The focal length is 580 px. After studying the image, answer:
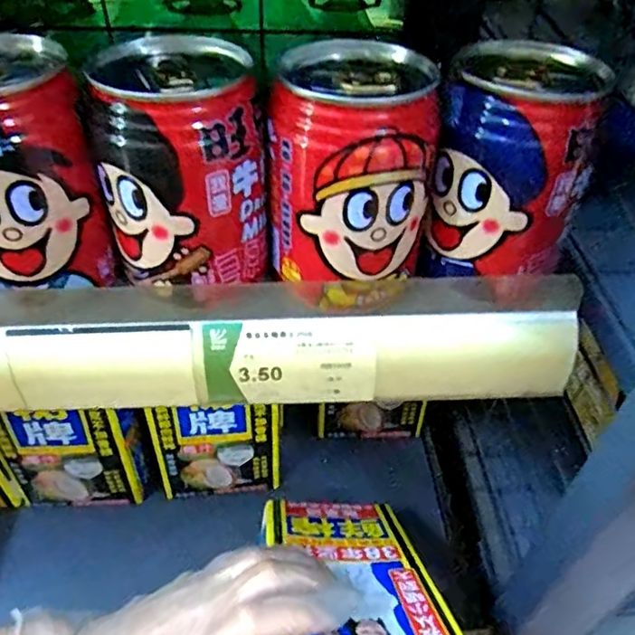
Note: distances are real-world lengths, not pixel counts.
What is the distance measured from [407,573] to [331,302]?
0.181m

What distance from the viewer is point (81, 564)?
1.539ft

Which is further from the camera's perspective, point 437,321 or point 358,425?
point 358,425

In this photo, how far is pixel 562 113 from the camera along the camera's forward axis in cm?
20.1

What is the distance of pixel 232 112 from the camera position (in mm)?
199

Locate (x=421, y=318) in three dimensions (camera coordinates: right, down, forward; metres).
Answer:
(0.042, 0.001, 0.238)

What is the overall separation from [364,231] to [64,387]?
136 mm

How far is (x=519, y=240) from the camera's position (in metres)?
0.229

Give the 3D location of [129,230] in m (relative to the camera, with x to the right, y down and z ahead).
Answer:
(-0.071, -0.033, 0.222)

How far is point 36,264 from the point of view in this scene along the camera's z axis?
8.81 inches

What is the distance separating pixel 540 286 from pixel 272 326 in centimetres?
11.5

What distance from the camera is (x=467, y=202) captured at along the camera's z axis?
0.226m

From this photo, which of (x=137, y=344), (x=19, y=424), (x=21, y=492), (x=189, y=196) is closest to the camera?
(x=189, y=196)

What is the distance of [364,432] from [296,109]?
361 millimetres

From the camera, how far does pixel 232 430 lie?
42.5 centimetres

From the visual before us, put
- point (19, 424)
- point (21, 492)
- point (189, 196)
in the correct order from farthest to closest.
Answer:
point (21, 492) > point (19, 424) > point (189, 196)

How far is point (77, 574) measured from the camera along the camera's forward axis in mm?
468

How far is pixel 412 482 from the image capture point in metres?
0.512

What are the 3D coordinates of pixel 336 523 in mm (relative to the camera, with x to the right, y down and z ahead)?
(13, 140, 398)

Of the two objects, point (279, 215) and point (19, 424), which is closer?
point (279, 215)

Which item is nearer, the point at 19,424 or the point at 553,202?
the point at 553,202

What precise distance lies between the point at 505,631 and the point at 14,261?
0.384m

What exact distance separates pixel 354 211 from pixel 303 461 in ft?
1.135
